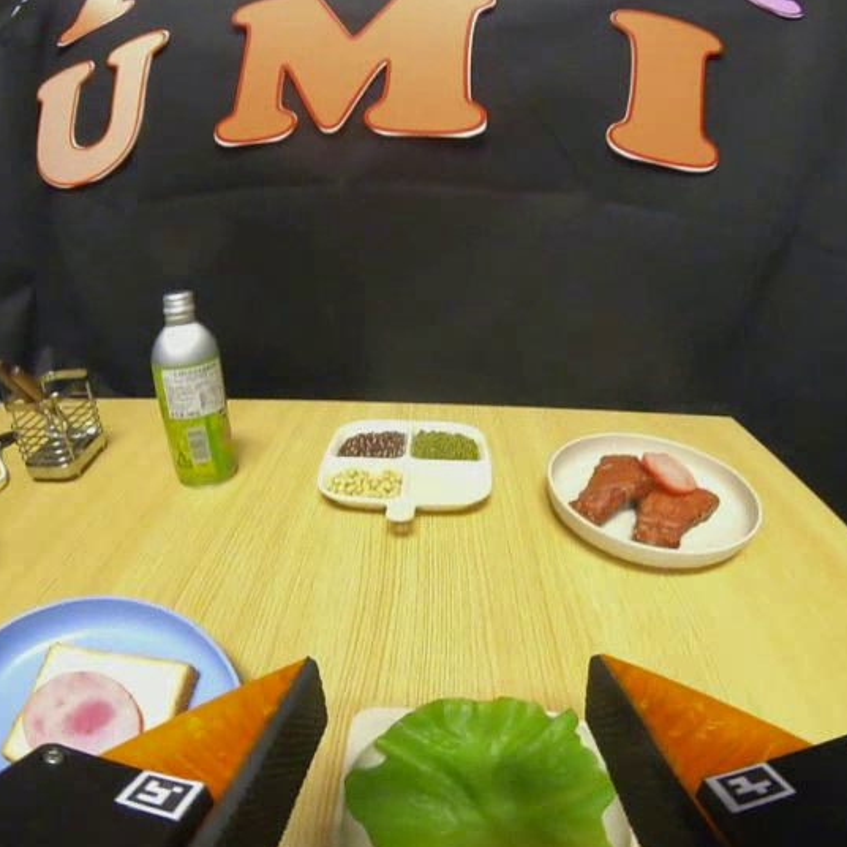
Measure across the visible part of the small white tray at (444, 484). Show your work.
Actual span ≈ 16.2 cm
Edges: (318, 471), (490, 471)
Span in the image = 490 − 318 = 172 px
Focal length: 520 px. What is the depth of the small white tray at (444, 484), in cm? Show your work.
Distance = focal length × actual span ÷ span in the image = 520 × 16.2 ÷ 172 = 49.0 cm
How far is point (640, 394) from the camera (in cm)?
71.5
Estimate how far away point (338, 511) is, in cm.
44.2
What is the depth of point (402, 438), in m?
0.54
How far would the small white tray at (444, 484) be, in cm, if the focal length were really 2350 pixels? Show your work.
Distance = focal length × actual span ÷ span in the image = 2350 × 16.2 ÷ 172 = 221.3 cm
